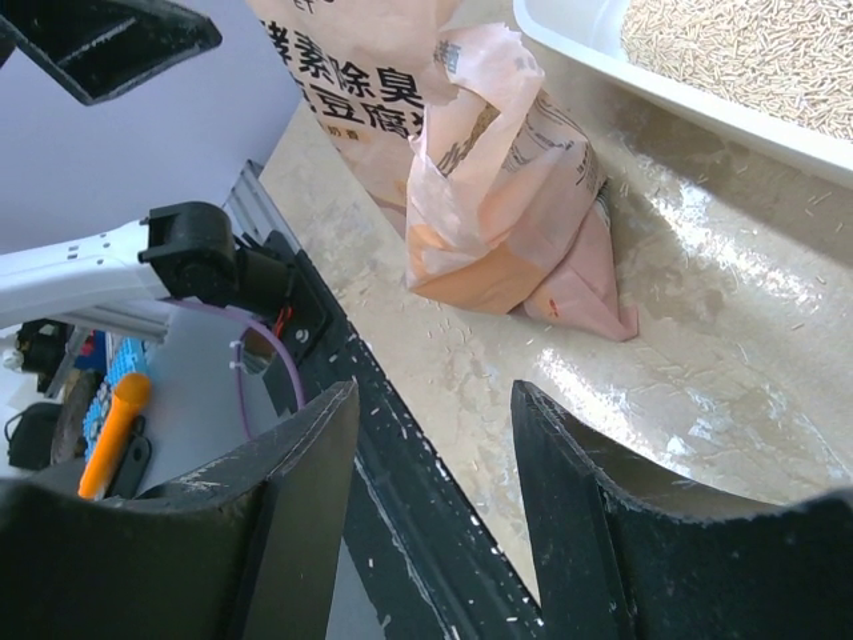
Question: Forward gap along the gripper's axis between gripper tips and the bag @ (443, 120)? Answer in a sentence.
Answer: Only counting the approach direction, the bag @ (443, 120) is forward of the fingertip plane by 10.6 cm.

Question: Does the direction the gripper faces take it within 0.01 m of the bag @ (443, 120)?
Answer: No

